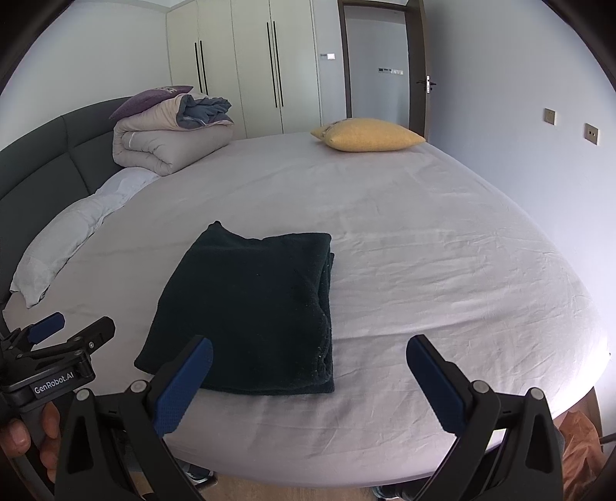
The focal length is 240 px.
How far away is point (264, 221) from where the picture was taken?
1.589 feet

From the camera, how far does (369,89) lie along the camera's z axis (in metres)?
2.379

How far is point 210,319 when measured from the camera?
25.2 cm

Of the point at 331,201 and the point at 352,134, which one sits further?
the point at 352,134

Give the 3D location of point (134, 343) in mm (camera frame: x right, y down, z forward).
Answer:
(-240, 105, 247)

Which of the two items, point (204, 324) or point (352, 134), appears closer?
point (204, 324)

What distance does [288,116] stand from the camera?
2020 millimetres

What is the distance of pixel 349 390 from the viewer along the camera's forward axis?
0.206m

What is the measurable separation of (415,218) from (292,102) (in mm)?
2158

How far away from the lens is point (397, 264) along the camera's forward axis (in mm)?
339

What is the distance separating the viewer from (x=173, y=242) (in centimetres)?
45.4

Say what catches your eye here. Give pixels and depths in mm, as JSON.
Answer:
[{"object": "folded dark garment", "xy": [250, 308], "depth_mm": 257}, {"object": "bed", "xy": [424, 251], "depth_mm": 358}]

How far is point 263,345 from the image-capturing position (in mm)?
222

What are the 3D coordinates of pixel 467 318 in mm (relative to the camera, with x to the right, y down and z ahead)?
(201, 65, 246)

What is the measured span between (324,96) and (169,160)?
201.9cm

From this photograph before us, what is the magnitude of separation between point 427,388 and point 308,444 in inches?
5.70

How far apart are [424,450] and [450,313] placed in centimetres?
17.2
